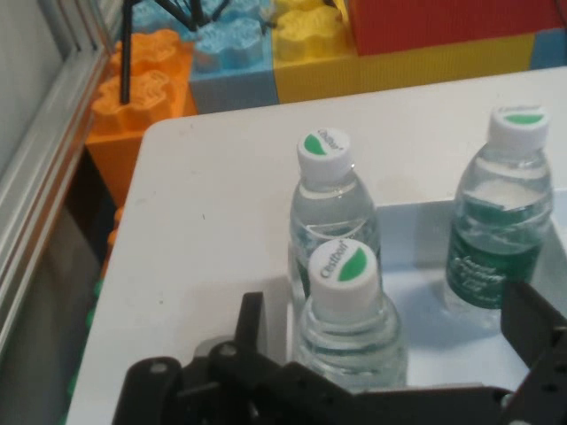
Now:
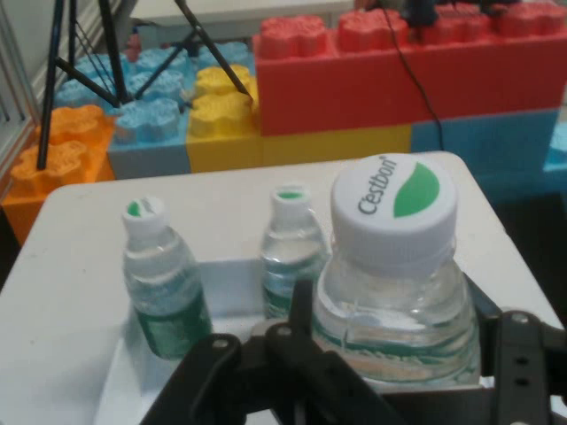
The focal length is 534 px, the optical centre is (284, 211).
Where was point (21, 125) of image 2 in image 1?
[94, 55]
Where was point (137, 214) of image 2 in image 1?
[321, 152]
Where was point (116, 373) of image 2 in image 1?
[289, 344]
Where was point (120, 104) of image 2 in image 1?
[198, 27]
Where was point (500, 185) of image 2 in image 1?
out of view
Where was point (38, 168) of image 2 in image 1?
[122, 102]
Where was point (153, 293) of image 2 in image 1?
hidden
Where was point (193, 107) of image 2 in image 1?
[277, 26]
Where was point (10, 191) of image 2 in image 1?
[92, 129]
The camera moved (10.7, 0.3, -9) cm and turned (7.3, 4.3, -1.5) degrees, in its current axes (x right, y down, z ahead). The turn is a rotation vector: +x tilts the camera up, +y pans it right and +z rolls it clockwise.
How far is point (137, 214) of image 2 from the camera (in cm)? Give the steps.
Same point in image 1: (321, 152)
Lens distortion: small
With the camera's turn undone = (321, 152) rotated by (-7.3, -4.3, 1.5) degrees = (281, 221)
Parallax in x = 281 − 137 = 144 px
Pixels from centre = 281 − 284 = -3 px
Depth = (focal length × move right − pixels from centre × move ahead) ÷ parallax = (534 × 10.7 − (-3) × (-9)) ÷ 144 = (5713.8 − 27) ÷ 144 = 5686.8 ÷ 144 = 39.5 cm
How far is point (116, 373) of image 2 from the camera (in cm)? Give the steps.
Same point in image 1: (289, 344)
Lens distortion: small
With the camera's turn undone = (289, 344) rotated by (-7.3, -4.3, 1.5) degrees = (244, 419)
Parallax in x = 244 − 116 = 128 px
Pixels from centre = 244 − 284 = -40 px
Depth = (focal length × move right − pixels from centre × move ahead) ÷ parallax = (534 × 10.7 − (-40) × (-9)) ÷ 128 = (5713.8 − 360) ÷ 128 = 5353.8 ÷ 128 = 41.8 cm
